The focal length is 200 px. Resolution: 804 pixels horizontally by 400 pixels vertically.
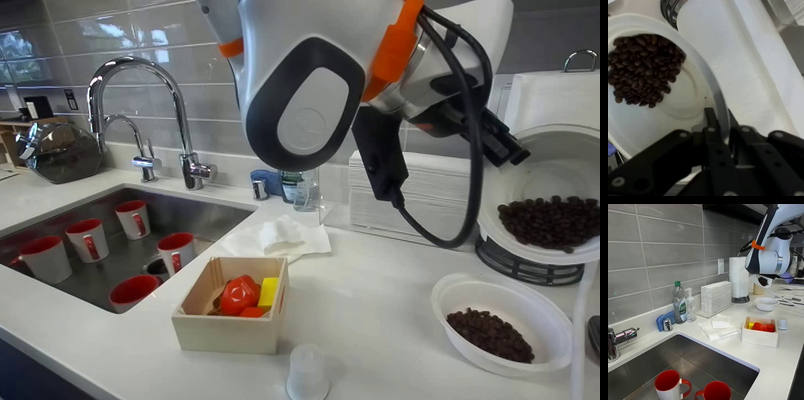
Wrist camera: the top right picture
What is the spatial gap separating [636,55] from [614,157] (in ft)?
5.36

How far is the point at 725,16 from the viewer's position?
0.912ft

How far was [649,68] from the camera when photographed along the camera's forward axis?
200mm

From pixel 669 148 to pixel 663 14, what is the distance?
1.056 ft

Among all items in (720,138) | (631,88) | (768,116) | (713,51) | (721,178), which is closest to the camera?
(721,178)

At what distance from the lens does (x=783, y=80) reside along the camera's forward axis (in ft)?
0.86

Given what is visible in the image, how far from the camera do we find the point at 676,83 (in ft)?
0.71

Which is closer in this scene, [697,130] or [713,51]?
[697,130]

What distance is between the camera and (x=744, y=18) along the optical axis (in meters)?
0.27

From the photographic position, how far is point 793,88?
0.26 meters

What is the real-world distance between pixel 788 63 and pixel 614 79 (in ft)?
0.72

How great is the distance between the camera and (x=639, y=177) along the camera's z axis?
8.4cm

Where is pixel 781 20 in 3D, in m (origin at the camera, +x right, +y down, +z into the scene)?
(0.097, -0.102, 0.277)

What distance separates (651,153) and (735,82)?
7.68 inches

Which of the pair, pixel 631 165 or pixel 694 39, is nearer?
pixel 631 165

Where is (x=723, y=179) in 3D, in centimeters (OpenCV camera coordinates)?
(0.7, 3.1, 7.8)

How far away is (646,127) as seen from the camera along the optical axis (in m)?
0.23

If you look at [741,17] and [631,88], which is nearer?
[631,88]

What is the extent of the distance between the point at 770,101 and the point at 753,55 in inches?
2.43

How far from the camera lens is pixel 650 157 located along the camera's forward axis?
96mm

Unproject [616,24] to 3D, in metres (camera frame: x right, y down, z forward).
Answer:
(-0.074, -0.061, 0.157)

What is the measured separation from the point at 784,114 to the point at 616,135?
19.8cm

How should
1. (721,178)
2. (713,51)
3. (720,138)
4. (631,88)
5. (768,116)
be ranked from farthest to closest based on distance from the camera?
(713,51) → (768,116) → (631,88) → (720,138) → (721,178)
